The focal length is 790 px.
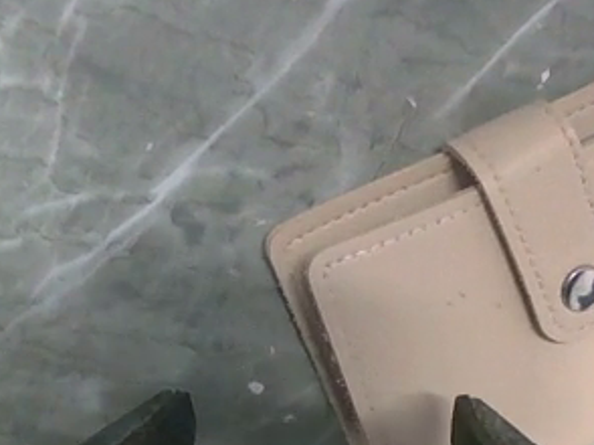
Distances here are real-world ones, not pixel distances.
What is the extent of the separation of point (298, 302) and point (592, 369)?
0.222 feet

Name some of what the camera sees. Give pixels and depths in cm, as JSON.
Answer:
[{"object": "table", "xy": [11, 71], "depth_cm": 14.5}, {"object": "card holder", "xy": [556, 263], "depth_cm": 15.7}]

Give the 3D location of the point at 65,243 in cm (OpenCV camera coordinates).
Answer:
(-4.4, 0.4, 15.4)

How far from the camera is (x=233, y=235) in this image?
160 millimetres

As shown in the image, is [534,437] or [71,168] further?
[534,437]

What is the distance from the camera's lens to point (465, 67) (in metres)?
0.162

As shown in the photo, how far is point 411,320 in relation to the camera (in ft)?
0.515

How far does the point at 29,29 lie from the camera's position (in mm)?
144

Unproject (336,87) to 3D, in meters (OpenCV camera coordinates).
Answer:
(0.008, -0.026, 0.158)

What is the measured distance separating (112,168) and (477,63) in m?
0.075

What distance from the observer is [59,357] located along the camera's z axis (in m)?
0.159

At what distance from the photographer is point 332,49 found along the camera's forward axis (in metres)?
0.156

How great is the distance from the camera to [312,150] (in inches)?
6.29

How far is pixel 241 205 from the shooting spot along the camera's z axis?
159 mm

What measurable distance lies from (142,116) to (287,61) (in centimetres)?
2.9
